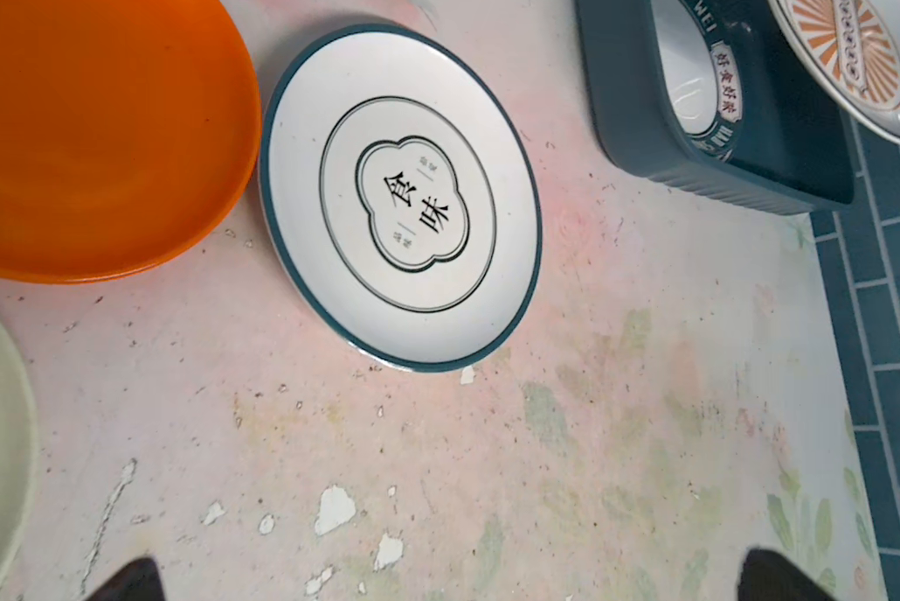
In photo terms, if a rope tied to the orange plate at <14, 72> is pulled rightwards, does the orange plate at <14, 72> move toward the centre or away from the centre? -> toward the centre
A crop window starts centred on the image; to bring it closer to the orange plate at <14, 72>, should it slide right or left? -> left
